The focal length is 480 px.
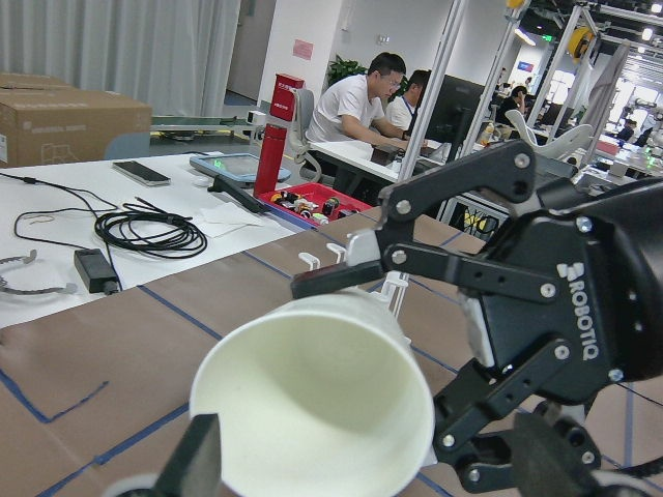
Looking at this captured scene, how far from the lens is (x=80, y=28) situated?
339.1cm

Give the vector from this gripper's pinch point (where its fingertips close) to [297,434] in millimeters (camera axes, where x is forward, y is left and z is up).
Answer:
(45, 28, -21)

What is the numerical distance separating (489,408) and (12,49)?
384.1 cm

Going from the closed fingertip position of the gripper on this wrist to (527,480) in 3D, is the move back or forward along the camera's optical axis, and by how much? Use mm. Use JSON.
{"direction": "back", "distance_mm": 25}

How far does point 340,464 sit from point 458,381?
62 mm

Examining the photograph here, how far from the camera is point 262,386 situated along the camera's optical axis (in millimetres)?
207

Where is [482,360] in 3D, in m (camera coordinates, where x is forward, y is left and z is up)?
(0.207, -0.064, -0.047)

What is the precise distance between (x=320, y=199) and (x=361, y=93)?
5.012 feet

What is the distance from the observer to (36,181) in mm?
1148

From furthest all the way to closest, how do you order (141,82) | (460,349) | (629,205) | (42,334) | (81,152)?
(141,82)
(81,152)
(460,349)
(42,334)
(629,205)

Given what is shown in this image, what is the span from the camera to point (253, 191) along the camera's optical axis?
1.464 metres

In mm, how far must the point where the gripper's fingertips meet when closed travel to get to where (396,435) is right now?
39

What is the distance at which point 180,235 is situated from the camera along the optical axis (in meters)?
1.086

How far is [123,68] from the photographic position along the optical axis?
12.376ft

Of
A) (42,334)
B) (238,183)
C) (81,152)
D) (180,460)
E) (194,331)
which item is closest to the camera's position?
(180,460)

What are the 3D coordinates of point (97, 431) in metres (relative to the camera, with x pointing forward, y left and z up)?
(0.498, 0.245, -0.188)

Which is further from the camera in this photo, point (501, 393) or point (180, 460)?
point (501, 393)

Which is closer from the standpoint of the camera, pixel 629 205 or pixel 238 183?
pixel 629 205

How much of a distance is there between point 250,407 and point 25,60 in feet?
12.570

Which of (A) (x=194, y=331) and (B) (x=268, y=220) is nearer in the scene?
(A) (x=194, y=331)

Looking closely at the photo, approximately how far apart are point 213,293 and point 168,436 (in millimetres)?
302

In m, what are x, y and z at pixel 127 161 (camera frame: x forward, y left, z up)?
(1.417, 0.608, 0.264)

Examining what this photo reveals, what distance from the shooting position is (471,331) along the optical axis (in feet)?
0.686

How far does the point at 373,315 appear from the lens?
0.193 meters

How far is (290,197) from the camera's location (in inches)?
56.06

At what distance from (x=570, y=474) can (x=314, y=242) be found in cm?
97.3

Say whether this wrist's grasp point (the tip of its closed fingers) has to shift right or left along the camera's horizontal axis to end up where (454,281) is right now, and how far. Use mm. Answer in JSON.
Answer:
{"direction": "right", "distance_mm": 37}
